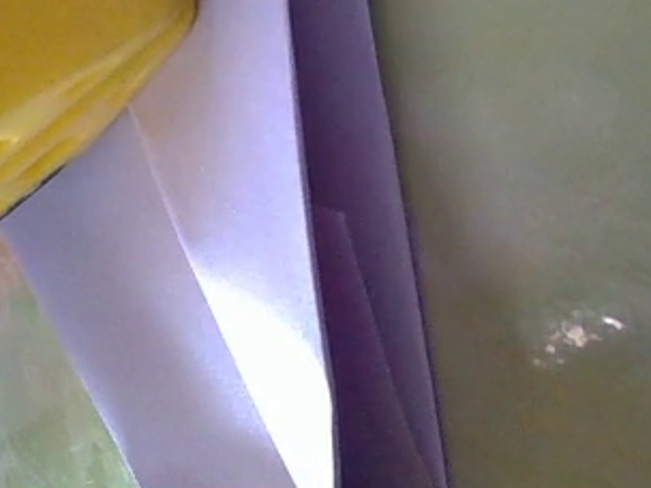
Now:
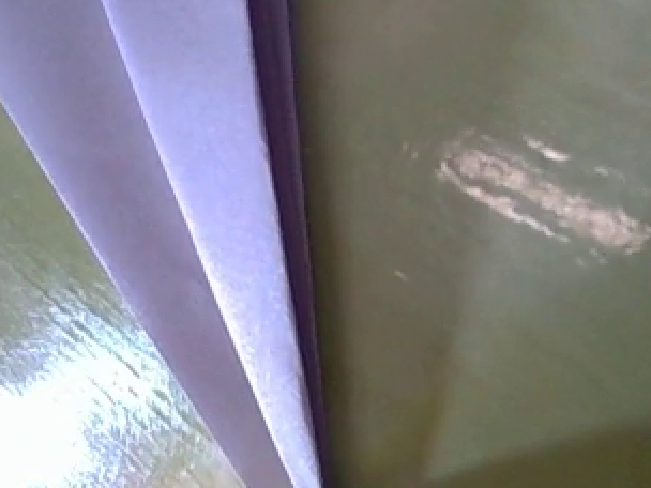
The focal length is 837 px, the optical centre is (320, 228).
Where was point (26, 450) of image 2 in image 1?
out of view
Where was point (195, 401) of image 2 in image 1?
out of view
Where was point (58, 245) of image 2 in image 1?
out of view
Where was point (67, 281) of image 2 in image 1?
out of view
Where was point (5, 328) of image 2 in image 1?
out of view
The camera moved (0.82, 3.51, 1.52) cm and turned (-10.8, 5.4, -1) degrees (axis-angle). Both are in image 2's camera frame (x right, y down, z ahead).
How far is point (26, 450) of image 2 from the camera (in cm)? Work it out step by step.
Same point in image 1: out of view, so can't triangulate
Depth by eye ~ 15.8 cm
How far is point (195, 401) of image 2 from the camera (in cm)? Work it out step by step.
Same point in image 1: out of view, so can't triangulate
Depth by eye ~ 10.8 cm
